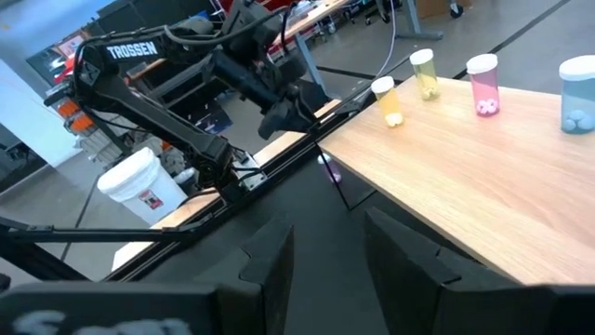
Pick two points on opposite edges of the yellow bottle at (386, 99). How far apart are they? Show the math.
Actual span ~ 6.1 cm
Endpoints: (381, 78), (392, 125)
Span in the image = sqrt((392 - 381)**2 + (125 - 78)**2) = 48 px
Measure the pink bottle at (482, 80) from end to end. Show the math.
Actual span ~ 6.7 cm
Endpoints: (482, 55), (484, 116)
Span in the image = sqrt((484 - 482)**2 + (116 - 55)**2) = 61 px
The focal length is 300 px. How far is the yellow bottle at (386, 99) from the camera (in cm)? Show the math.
Distance from the camera = focal length * actual span / span in the image = 300 * 6.1 / 48 = 38.1 cm
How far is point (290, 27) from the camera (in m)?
2.393
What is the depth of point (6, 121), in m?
4.156
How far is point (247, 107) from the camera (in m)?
3.761
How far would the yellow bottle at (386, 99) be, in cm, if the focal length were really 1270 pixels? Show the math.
Distance from the camera = focal length * actual span / span in the image = 1270 * 6.1 / 48 = 161.4 cm
